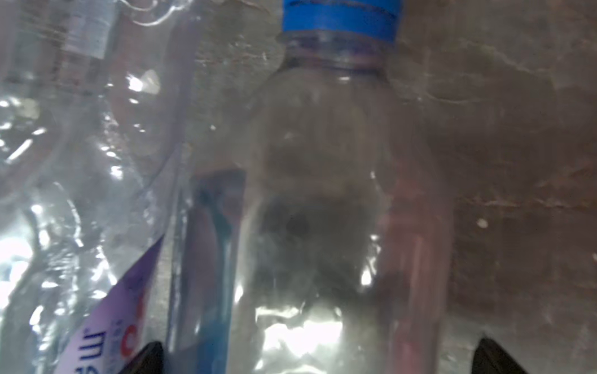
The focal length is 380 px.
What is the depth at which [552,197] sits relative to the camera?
0.124m

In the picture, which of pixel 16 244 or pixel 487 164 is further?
pixel 487 164

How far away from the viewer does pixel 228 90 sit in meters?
0.134

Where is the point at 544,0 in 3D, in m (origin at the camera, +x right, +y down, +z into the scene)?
(0.080, -0.057, 0.116)

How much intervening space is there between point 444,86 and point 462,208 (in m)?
0.039

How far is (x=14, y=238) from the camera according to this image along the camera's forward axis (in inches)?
3.61

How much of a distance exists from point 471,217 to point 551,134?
37mm

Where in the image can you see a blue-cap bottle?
(332,200)

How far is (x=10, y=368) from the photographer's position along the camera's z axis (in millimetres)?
97

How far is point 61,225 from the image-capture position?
0.307 feet

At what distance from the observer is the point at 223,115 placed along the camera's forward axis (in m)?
0.135

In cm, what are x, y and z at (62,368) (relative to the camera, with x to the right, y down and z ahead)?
(-5.6, 3.9, 9.7)

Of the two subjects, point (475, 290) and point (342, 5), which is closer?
point (342, 5)

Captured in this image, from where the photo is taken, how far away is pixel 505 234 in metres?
0.128

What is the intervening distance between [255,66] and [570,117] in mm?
107

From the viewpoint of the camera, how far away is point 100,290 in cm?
9.7

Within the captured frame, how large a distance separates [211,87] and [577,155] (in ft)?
0.414

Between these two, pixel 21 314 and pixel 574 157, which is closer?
pixel 21 314
